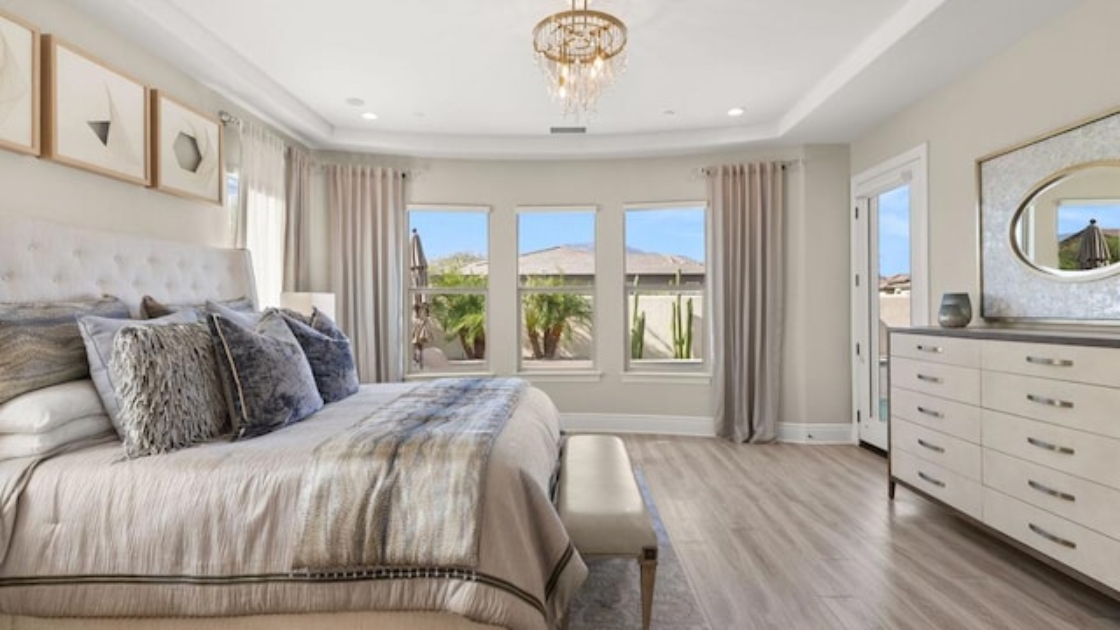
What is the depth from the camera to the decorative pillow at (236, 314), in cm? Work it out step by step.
Edges: (204, 307), (258, 322)
Physical size across the view ≈ 24.7 cm
Apparent size = √((258 − 204)² + (322 − 307)²) = 56 px
Focal length ≈ 520 px
Distance = focal length × physical size / apparent size = 520 × 24.7 / 56 = 229.4 cm
